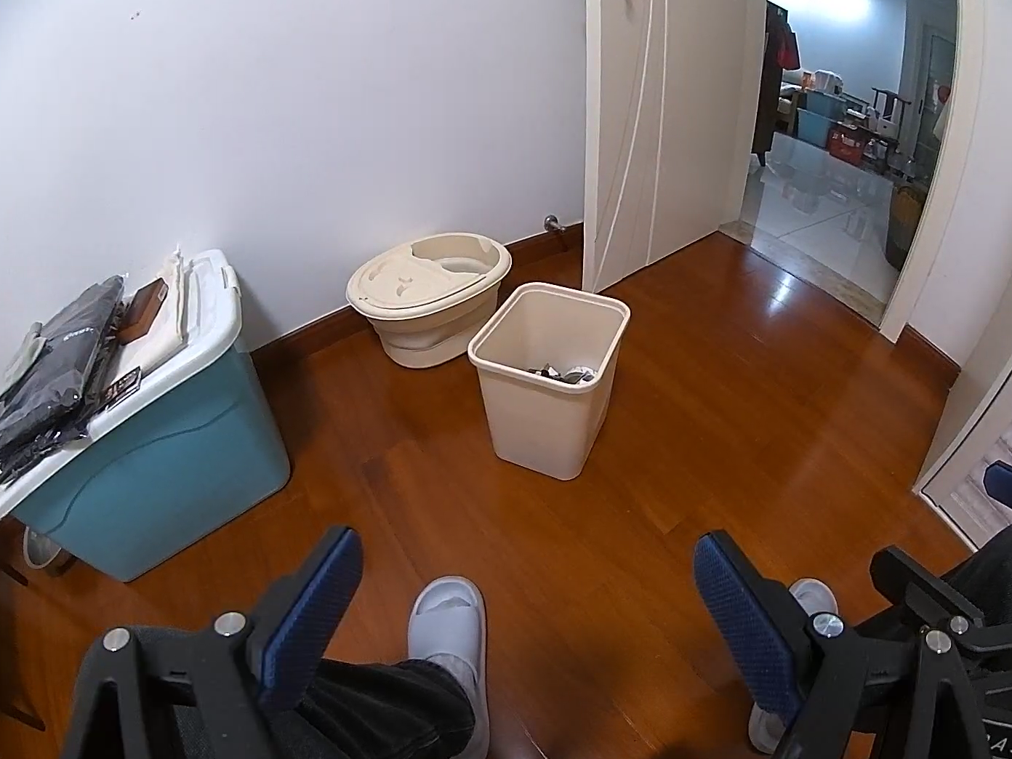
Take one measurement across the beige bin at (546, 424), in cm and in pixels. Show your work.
Physical size: about 32.6 cm
Opposite edges: (516, 463), (560, 287)
Apparent size = sqrt((560 - 516)^2 + (463 - 287)^2) = 181 px
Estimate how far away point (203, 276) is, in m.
0.683
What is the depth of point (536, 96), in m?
1.012
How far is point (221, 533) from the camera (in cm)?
73.0
